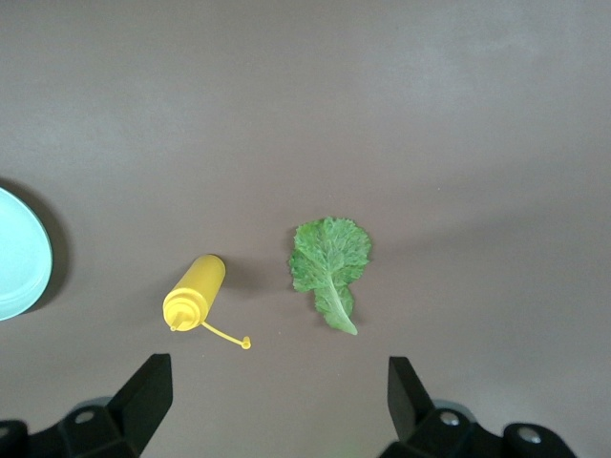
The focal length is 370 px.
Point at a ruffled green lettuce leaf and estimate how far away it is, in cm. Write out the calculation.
Position in the image: (329, 259)
Edge pixels: (320, 313), (336, 217)
Apparent span = sqrt((336 - 320)^2 + (313 - 217)^2) = 97 px
Real span: about 14.2 cm
Depth = focal length * real span / apparent span = 370 * 14.2 / 97 = 54.2 cm
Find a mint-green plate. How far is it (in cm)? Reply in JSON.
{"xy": [14, 252], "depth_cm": 49.6}
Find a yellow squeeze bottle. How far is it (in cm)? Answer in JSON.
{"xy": [196, 291], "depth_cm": 39.5}
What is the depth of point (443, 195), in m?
0.527
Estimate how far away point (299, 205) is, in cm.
51.7
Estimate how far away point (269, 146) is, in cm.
49.5
